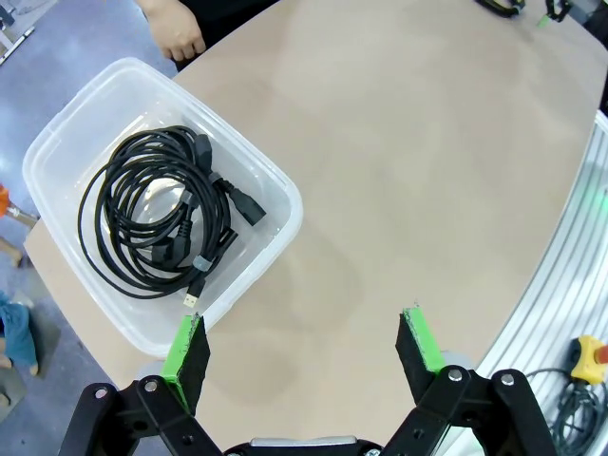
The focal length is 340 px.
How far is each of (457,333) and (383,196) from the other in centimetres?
19.7

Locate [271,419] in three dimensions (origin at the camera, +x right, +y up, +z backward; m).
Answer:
(-0.037, -0.215, -0.359)

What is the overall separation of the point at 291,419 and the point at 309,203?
0.261 meters

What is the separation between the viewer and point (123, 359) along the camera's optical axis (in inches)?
14.78

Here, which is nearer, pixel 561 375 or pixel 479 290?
pixel 479 290

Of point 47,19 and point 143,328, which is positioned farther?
point 47,19

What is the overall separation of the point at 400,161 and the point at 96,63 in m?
2.048

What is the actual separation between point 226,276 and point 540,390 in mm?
587

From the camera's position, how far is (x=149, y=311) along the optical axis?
38.5cm

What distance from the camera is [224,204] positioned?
1.262ft

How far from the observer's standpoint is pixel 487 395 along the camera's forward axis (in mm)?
86

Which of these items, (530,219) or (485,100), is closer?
(530,219)

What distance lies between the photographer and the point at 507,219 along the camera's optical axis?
0.418m

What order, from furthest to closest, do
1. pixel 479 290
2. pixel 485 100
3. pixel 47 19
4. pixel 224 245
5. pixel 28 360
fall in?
pixel 47 19, pixel 28 360, pixel 485 100, pixel 479 290, pixel 224 245

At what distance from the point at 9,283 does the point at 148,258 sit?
1627 mm

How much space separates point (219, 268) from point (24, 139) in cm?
203.4

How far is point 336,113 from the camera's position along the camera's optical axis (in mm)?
462

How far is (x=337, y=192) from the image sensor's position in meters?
0.430

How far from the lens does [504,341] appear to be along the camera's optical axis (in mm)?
515

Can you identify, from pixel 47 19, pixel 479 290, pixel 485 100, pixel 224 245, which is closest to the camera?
pixel 224 245

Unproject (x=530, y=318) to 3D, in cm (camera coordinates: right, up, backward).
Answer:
(41.5, -15.6, -52.3)

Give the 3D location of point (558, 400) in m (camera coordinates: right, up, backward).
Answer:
(0.488, -0.320, -0.475)

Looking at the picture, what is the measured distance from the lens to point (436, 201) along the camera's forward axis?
425 millimetres
